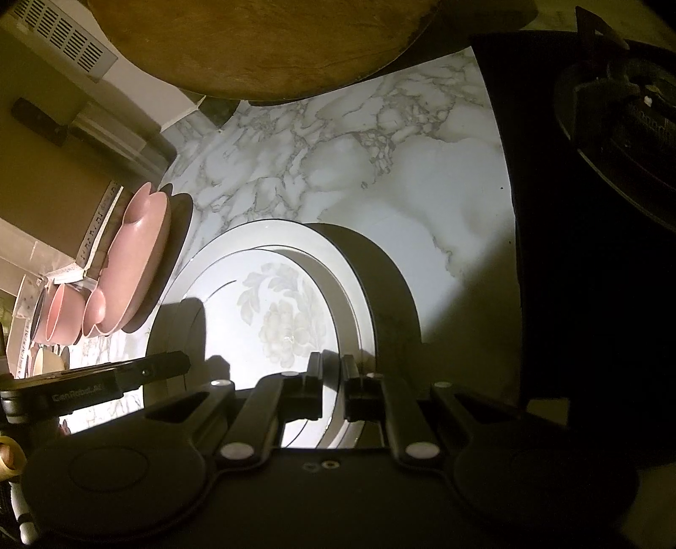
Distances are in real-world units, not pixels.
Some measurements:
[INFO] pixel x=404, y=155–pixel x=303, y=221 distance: 9.6 centimeters
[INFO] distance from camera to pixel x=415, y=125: 23.4 centimeters
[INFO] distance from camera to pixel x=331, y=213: 23.9 centimeters
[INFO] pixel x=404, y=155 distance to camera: 22.7 centimeters
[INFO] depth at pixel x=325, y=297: 15.8 centimeters
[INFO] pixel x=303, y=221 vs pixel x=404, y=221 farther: Pixel x=303, y=221
